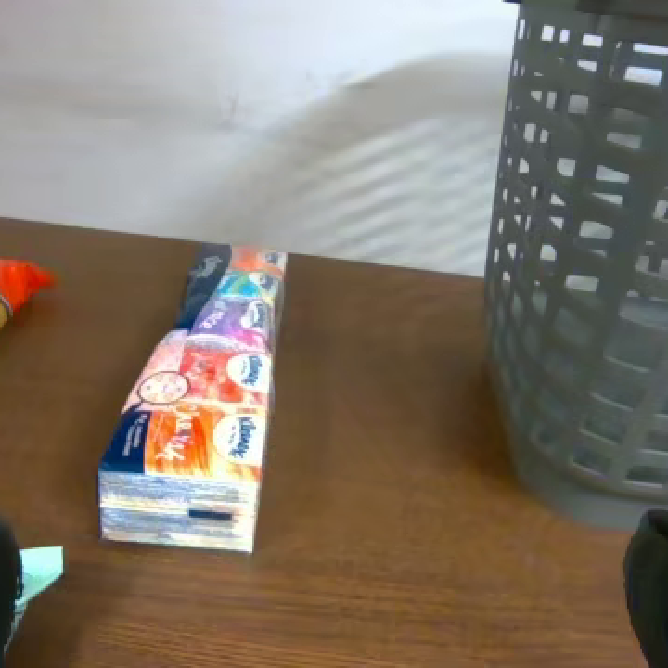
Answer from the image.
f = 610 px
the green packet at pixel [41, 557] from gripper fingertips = 0.195 m.
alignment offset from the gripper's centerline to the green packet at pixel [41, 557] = 0.118 m to the left; 0.114 m down.
